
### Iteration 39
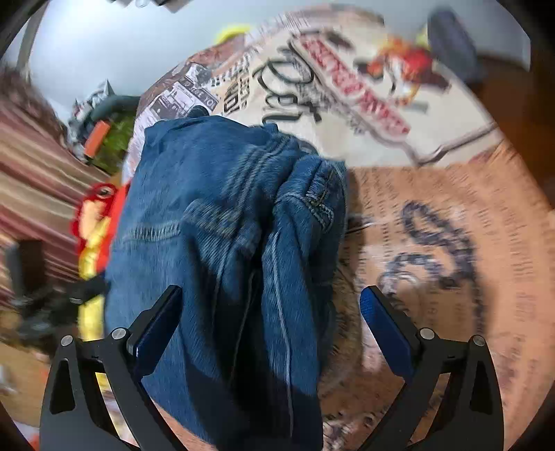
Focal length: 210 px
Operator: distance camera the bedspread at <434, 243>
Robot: ~11.1 cm

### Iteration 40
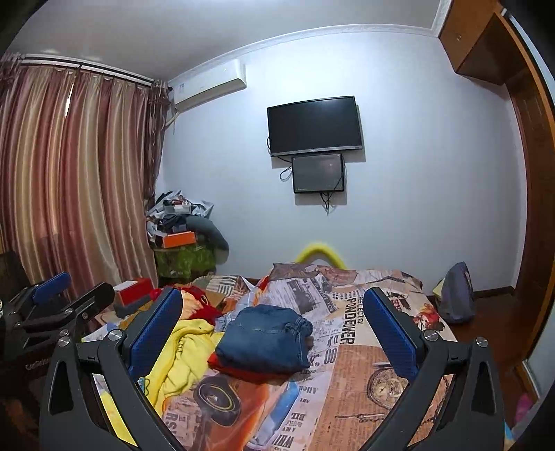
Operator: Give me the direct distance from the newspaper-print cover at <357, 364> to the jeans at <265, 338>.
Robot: ~25.1 cm
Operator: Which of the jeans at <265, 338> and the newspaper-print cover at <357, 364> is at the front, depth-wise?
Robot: the newspaper-print cover
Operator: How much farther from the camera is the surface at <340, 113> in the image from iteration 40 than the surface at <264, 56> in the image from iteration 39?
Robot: 110.7 cm
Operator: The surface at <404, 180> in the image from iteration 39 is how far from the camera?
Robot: ~14.2 cm
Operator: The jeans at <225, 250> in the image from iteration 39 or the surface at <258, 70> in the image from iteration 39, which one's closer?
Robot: the jeans at <225, 250> in the image from iteration 39
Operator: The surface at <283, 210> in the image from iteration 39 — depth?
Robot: ~12.1 cm
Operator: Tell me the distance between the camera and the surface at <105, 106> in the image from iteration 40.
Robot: ~129.9 cm
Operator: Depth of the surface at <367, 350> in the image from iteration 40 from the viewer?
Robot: ~44.9 cm
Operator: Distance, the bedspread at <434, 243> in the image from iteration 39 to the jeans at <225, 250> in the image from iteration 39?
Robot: ~13.1 cm
